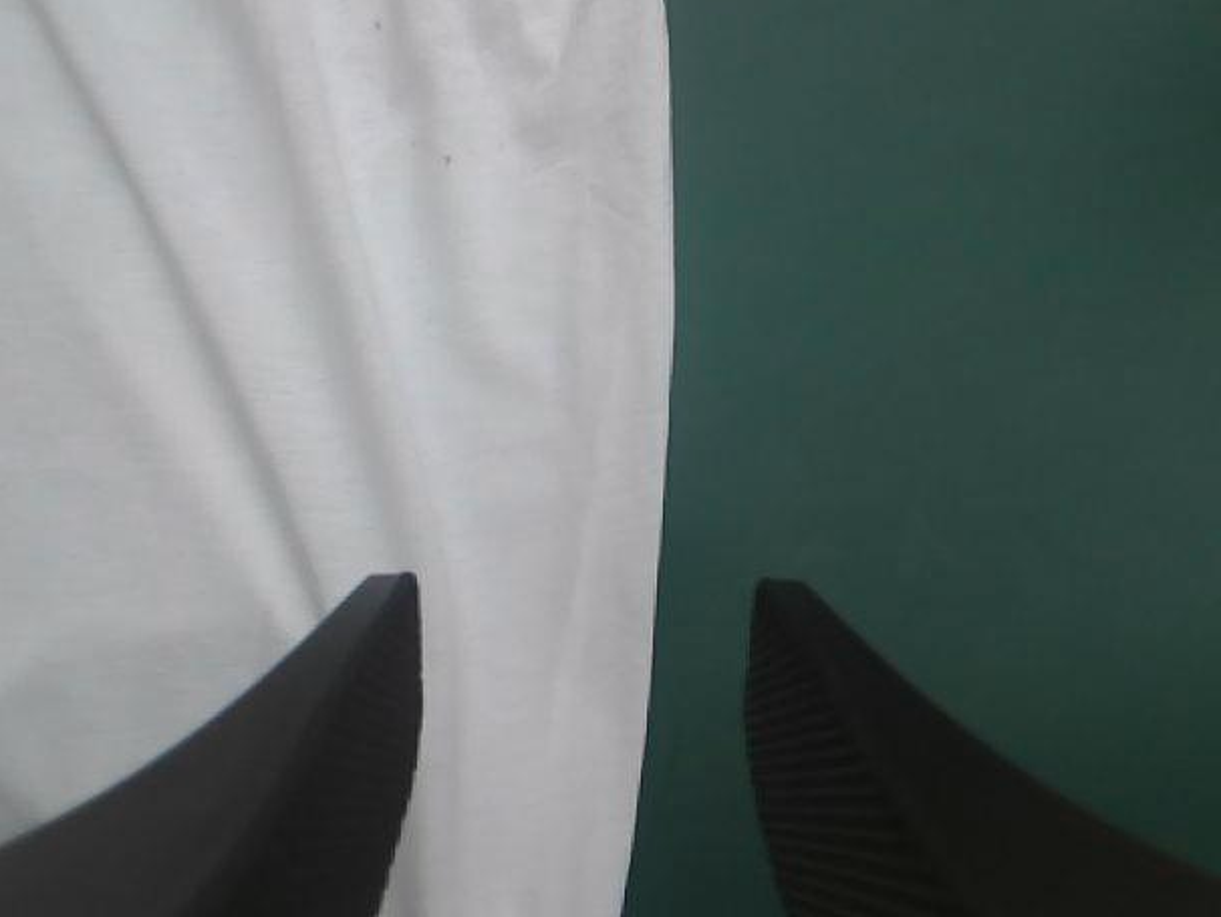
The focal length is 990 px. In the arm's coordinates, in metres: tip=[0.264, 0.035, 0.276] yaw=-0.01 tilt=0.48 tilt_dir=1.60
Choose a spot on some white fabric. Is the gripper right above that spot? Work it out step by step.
White fabric: at (301, 226)
Spot straight below the gripper: (586, 561)
Error right in the image ≈ -0.090 m
Error up in the image ≈ 0.101 m
Image right, in the arm's axes = (cos(yaw), sin(yaw)) = (cos(-0.01), sin(-0.01)) = (1.000, -0.010)
Image up, in the arm's axes = (-sin(yaw), cos(yaw)) = (0.010, 1.000)
Move = error right * image right + error up * image up = -0.090 * (1.000, -0.010) + 0.101 * (0.010, 1.000) = (-0.089, 0.102) m
Goal = tip + move = (0.264, 0.035) + (-0.089, 0.102) = (0.175, 0.137) m
Distance to move = sqrt((-0.089)^2 + 0.102^2) = 0.135 m
Lined up (within 0.02 m)? 0.135 >= 0.02, so no
